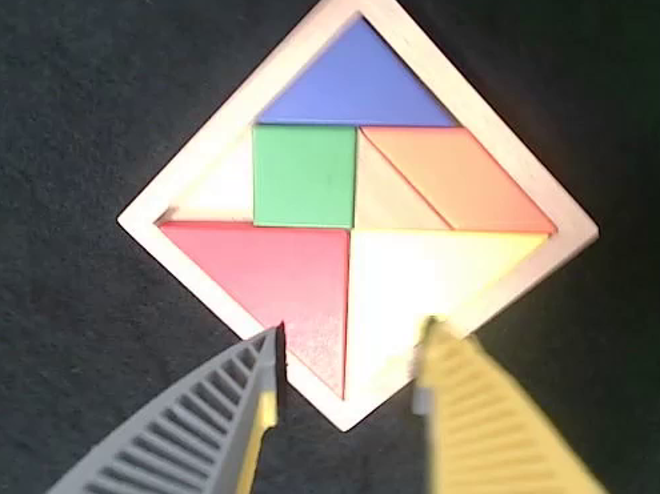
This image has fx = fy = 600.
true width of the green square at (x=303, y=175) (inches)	1.4
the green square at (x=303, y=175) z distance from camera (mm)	211
